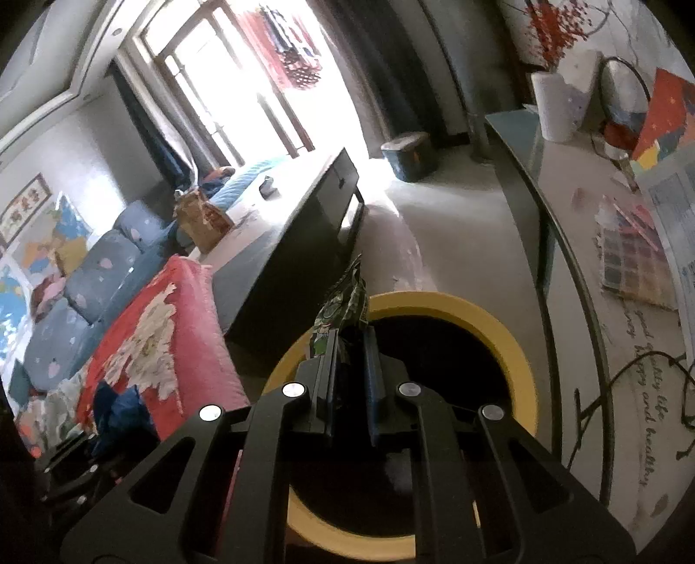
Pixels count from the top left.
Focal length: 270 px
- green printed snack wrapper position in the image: x=343, y=304
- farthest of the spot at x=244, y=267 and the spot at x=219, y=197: the spot at x=219, y=197
